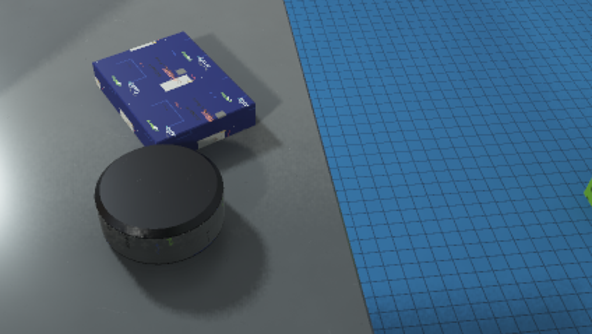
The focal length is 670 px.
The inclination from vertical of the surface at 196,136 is 1°.
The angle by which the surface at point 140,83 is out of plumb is 90°.
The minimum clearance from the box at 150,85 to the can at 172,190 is 1.0 centimetres.
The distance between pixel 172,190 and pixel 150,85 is 12.8 centimetres.
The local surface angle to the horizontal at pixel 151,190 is 0°.
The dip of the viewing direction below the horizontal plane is 45°.
